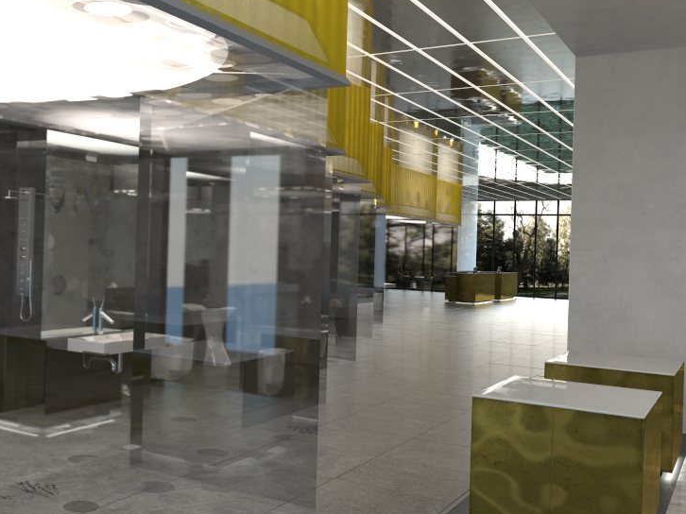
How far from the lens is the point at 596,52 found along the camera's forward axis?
500 inches

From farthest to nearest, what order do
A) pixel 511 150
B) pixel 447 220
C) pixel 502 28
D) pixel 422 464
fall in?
pixel 447 220
pixel 511 150
pixel 502 28
pixel 422 464

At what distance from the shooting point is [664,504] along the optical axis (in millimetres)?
8701

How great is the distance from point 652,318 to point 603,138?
2673 mm

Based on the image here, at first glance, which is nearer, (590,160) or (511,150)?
(590,160)

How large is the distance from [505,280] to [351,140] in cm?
3231

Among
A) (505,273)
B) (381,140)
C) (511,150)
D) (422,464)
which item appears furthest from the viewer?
(505,273)

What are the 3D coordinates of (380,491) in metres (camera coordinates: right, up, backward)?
(0.32, -2.30, -8.20)

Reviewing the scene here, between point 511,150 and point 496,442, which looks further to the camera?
point 511,150

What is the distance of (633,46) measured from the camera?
1239 centimetres

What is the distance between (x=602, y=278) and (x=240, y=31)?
8.56 metres

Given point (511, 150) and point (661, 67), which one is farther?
point (511, 150)

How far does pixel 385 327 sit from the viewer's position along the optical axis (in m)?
26.5

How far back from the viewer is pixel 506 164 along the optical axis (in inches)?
1291

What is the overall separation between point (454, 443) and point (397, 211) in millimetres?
23014

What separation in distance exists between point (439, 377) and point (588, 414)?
9.34 metres

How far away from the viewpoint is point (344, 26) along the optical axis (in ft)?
24.4

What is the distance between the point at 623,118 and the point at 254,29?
8166 millimetres

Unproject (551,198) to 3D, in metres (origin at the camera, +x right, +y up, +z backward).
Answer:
(11.84, 3.44, -50.93)

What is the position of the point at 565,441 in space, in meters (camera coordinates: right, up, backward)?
(1.73, -1.48, -7.04)

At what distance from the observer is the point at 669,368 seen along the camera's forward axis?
10126 mm

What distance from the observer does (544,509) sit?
710 cm

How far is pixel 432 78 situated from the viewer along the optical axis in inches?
668
